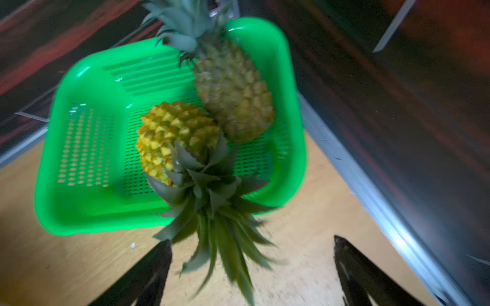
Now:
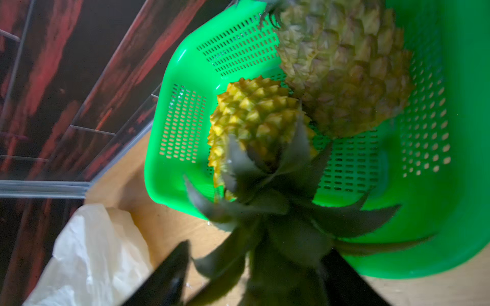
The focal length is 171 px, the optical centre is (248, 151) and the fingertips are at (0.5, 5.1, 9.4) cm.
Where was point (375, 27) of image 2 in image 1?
[252, 79]
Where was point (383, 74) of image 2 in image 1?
[259, 104]
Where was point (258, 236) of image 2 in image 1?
[204, 201]
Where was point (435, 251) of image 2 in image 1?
[287, 188]
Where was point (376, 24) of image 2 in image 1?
[252, 78]
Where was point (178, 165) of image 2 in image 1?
[85, 191]
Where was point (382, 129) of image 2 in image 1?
[265, 136]
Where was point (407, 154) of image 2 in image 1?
[278, 149]
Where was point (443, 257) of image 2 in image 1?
[290, 189]
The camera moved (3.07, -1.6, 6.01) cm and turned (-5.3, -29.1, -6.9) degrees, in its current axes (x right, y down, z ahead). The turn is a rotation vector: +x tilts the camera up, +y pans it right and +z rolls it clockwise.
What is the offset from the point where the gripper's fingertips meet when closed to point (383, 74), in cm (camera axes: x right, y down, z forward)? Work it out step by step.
In image 1: (259, 104)
Lens distortion: small, but non-square pixels can throw off triangulation
Estimated depth ≈ 13.0 cm
Right of the camera ≈ 10.3 cm
Down from the camera ≈ -5.5 cm
Offset = (right, down, depth) - fingertips = (10.3, -5.5, 13.0) - (0.5, 5.1, 9.4) = (9.8, -10.6, 3.6) cm
Between the fingers? no
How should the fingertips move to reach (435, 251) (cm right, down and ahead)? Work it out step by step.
In image 1: (287, 188)
Lens distortion: small
Without the rotation = (287, 188) rotated by (5.3, 29.1, 6.9) degrees = (393, 192)
Shift in y = 192 - 251 = -59 px
Pixels from centre = 192 - 151 = 41 px
Depth = (focal length × move down - pixels from centre × move ahead) / shift = (171 × (-1.6) - 41 × 6.01) / (-59) = (-273.6 - 246.41) / (-59) = -520.01 / (-59) = 8.8 cm
Right of the camera ≈ 9.7 cm
Down from the camera ≈ 4.8 cm
Offset = (right, down, depth) - fingertips = (9.7, 4.8, 8.8) - (0.5, 5.1, 9.4) = (9.2, -0.3, -0.6) cm
Between the fingers? no
